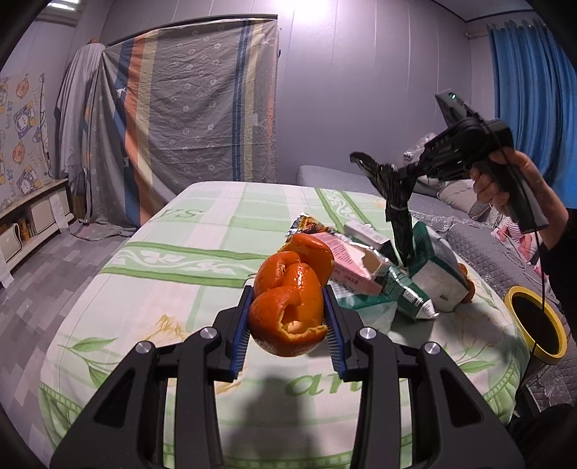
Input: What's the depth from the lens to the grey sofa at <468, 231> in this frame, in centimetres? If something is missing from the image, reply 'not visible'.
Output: The distance between the camera and the grey sofa at <468, 231> comes out to 101.6 cm.
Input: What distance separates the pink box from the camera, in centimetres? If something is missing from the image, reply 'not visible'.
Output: By my estimate, the pink box is 20.4 cm from the camera.
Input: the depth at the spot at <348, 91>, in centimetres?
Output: From the lens, the spot at <348, 91> is about 165.0 cm away.
